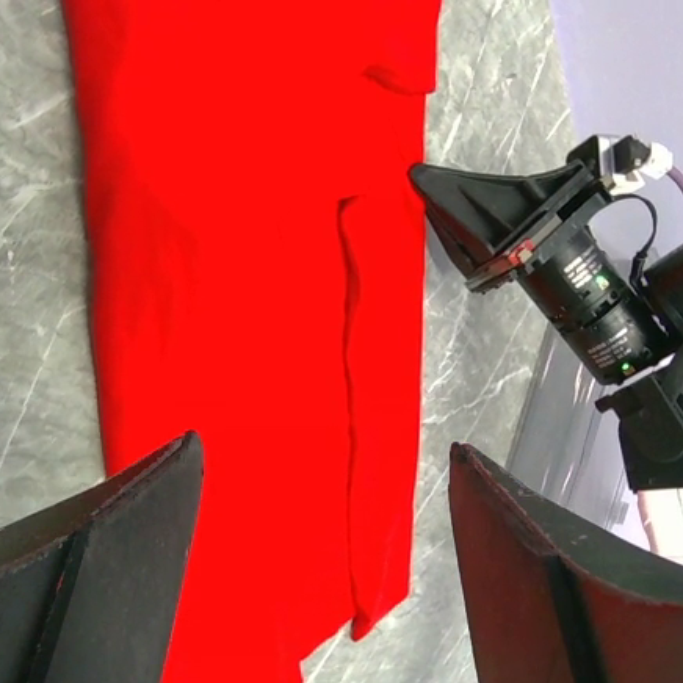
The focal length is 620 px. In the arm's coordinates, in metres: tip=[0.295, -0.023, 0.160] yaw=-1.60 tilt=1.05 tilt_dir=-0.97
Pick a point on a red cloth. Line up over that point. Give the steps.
Red cloth: pixel (254, 129)
Going straight down, the gripper lands at: (15, 346)
Offset right in the picture ~ 0.117 m
Offset up in the picture ~ 0.081 m
Picture right, in the arm's axes = (cos(yaw), sin(yaw)) = (cos(-1.60), sin(-1.60)) = (-0.029, -1.000)
Picture up, in the arm's axes = (-sin(yaw), cos(yaw)) = (1.000, -0.029)
Move = offset right * picture right + offset up * picture up = 0.117 * (-0.029, -1.000) + 0.081 * (1.000, -0.029) = (0.078, -0.119) m
Target = tip + move = (0.295, -0.023) + (0.078, -0.119) = (0.373, -0.142) m
Distance to move = sqrt(0.078**2 + (-0.119)**2) = 0.142 m
Lined up before moving (within 0.02 m)? 0.142 >= 0.02, so no
